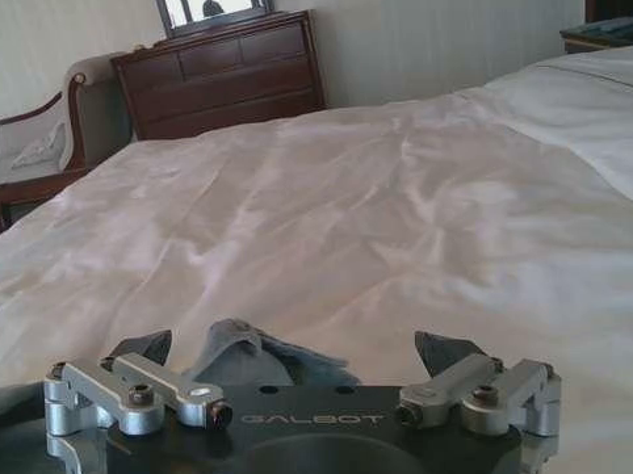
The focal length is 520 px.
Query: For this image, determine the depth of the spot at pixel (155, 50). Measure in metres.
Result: The depth is 2.861 m.
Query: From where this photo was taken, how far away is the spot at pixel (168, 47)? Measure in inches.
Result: Close to 112.3 in.
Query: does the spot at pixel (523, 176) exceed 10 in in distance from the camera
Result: Yes.
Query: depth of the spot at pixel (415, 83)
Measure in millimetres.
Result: I'd say 3392 mm.
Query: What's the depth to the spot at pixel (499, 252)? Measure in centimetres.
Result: Estimated at 57.4 cm.
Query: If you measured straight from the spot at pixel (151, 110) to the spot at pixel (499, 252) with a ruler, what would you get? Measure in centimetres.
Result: Best guess: 281.3 cm.
